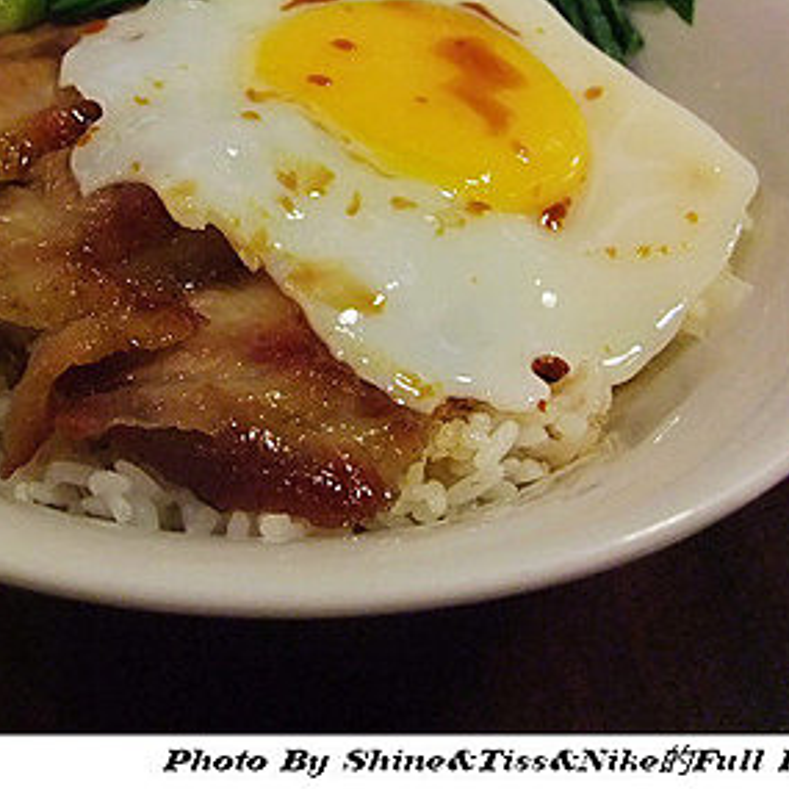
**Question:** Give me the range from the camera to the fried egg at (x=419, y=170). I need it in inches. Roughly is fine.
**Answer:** It's about 11 in away.

